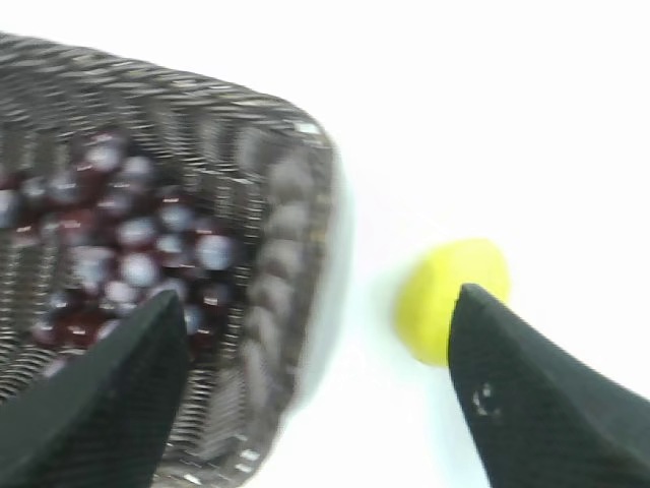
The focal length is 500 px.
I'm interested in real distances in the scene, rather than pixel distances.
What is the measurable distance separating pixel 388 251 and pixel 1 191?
25.5cm

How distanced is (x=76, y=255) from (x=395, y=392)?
0.741 ft

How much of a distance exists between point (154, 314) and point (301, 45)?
257mm

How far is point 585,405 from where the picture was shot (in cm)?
7.2

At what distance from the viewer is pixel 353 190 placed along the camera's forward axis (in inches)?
12.75

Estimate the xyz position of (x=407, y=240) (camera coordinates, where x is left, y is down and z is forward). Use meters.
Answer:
(-0.053, 0.010, 0.327)

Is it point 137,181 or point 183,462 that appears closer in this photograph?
point 183,462

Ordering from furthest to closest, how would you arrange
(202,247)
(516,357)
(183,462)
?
(202,247) > (183,462) > (516,357)

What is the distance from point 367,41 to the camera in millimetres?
321

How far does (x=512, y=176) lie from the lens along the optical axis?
325 millimetres

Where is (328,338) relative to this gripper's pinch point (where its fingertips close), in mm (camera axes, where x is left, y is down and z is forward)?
(-2, 49, 207)

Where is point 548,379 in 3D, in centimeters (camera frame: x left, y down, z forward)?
(-3.5, 2.4, 7.9)

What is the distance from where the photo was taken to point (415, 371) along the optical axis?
330 millimetres

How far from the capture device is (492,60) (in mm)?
322

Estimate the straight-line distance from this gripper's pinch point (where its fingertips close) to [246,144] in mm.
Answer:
185

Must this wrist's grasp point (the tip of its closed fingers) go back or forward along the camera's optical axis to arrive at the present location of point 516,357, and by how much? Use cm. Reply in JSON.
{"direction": "back", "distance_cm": 3.4}

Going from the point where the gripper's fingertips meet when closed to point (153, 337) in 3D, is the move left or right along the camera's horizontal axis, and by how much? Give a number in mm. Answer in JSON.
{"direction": "left", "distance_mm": 33}

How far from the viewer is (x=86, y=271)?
32.2cm

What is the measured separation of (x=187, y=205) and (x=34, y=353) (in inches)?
5.49

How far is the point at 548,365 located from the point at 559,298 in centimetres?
27.2

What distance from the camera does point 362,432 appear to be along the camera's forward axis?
13.10 inches

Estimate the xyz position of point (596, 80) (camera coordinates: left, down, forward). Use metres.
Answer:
(-0.173, -0.093, 0.323)

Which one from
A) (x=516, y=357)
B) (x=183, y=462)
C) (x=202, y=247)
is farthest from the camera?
(x=202, y=247)

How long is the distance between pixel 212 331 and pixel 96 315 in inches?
2.99

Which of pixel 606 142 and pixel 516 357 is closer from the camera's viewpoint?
pixel 516 357

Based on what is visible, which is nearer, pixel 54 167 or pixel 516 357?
pixel 516 357

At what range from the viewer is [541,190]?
1.067 ft
